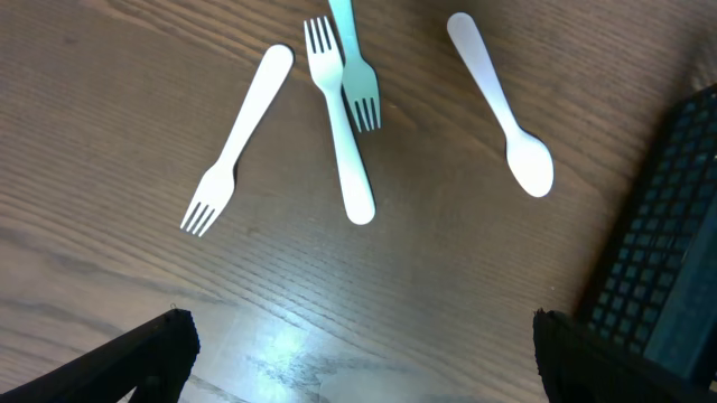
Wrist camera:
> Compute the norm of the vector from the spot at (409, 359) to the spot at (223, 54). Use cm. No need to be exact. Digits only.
28
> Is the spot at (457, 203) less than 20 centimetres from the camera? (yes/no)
no
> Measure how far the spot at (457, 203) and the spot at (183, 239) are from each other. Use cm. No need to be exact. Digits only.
22
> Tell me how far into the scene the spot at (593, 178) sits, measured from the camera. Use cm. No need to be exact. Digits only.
29
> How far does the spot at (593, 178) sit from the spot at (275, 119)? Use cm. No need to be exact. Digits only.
26
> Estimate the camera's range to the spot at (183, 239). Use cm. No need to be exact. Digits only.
29
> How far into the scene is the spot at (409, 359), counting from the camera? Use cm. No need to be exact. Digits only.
29
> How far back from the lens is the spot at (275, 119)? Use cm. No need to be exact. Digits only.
29
